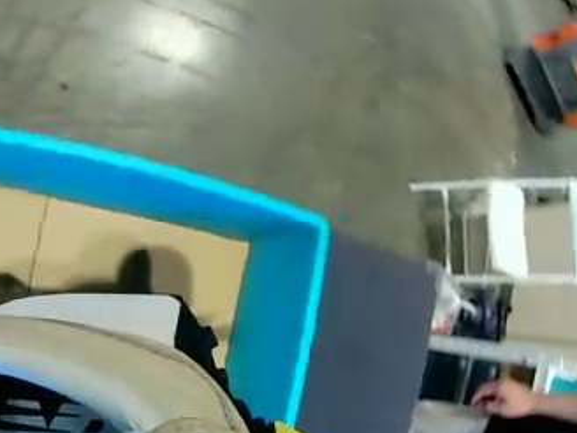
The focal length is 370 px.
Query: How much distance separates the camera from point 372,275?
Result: roughly 18.6 inches
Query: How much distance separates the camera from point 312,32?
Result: roughly 61.5 inches
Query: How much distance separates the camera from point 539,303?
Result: roughly 68.5 inches
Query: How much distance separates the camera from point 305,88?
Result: roughly 58.0 inches
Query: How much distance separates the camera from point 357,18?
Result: roughly 68.7 inches
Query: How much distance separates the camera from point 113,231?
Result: roughly 12.8 inches
